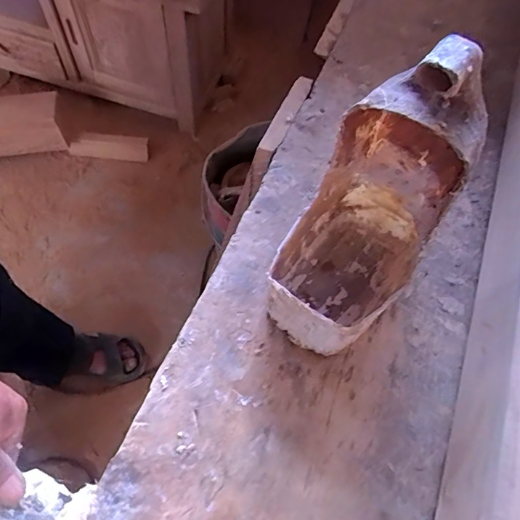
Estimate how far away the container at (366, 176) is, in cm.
32.0
